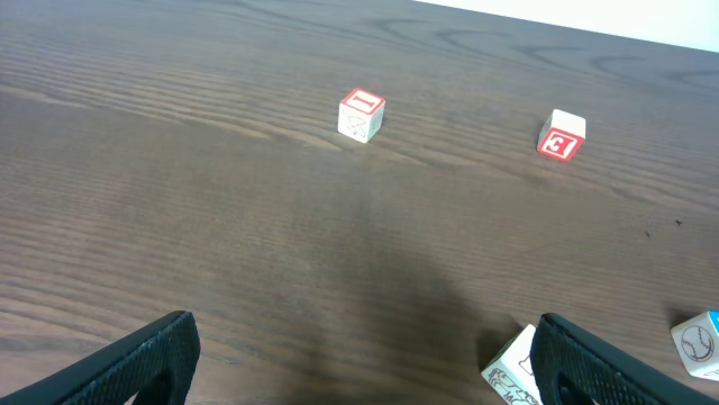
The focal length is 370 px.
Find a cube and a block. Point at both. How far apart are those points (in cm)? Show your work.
Cube: pixel (363, 105), depth: about 30.4 cm
Block: pixel (694, 333), depth: about 22.0 cm
Difference in the image plane: about 25.8 cm
Depth difference = 30.4 - 22.0 = 8.4 cm
Straight-line distance = sqrt(difference in the image plane^2 + depth difference^2) = sqrt(25.8^2 + 8.4^2) = 27.1 cm
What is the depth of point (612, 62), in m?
0.476
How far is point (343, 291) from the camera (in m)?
0.229
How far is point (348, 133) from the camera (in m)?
0.320
